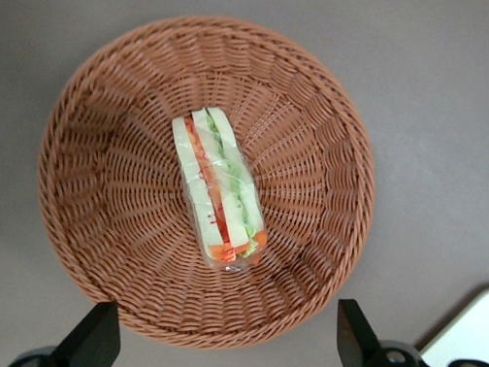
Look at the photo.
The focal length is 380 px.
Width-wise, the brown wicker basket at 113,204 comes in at 28.6 centimeters.
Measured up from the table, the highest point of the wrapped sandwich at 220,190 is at 13.3 centimeters.
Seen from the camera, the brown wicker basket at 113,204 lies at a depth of 36.8 centimeters.
